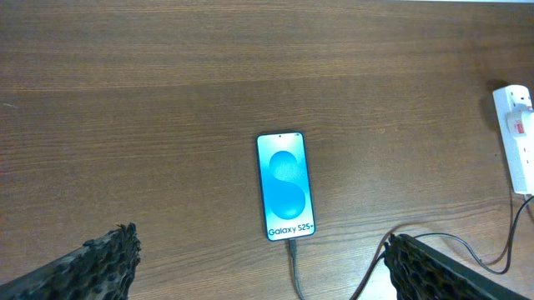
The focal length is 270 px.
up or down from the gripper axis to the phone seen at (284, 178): down
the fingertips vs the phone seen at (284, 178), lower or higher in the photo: lower
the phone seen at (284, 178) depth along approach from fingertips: 278 millimetres
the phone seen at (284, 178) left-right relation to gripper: right
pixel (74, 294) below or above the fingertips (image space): below
